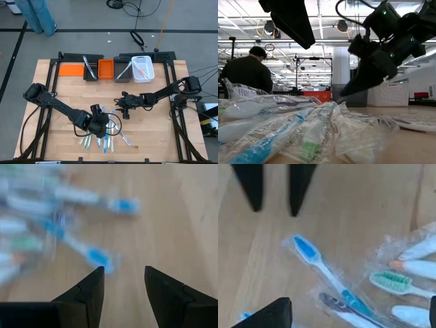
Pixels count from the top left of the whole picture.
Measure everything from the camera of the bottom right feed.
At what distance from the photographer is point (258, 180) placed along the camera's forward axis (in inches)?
8.58

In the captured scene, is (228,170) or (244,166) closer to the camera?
(244,166)

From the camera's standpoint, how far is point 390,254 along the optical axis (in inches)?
8.93

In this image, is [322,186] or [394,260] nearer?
[394,260]

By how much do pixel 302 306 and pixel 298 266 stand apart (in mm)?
36

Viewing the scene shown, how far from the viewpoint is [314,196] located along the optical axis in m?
0.262

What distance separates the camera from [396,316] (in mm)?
207

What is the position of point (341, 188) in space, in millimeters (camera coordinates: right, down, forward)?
(14, -52, 258)

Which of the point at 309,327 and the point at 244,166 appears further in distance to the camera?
the point at 309,327

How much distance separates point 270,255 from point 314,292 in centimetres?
5.5

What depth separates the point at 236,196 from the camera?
0.285 metres

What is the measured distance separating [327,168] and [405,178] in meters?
0.073

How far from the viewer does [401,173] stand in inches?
9.73

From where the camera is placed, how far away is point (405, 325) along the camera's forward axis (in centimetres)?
20.5

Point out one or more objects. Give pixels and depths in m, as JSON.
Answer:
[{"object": "blue-headed toothbrush", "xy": [327, 275], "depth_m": 0.236}]

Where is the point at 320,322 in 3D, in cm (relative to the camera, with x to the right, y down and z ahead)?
(-0.6, 6.3, 22.8)

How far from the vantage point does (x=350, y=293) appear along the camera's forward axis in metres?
0.224

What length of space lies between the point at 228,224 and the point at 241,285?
64mm
